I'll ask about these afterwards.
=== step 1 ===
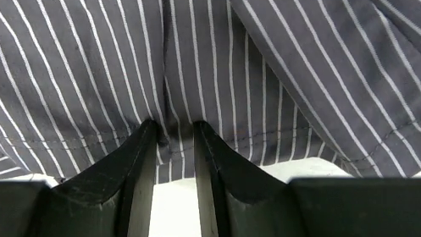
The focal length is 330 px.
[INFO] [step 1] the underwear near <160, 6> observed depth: 125 millimeters
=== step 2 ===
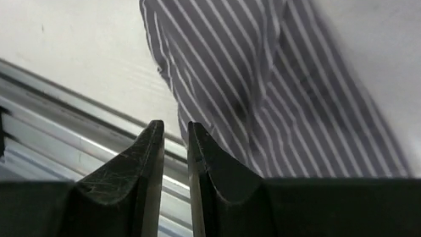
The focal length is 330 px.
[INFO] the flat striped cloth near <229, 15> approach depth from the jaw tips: 58 millimeters
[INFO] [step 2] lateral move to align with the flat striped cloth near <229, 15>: right 31 millimeters
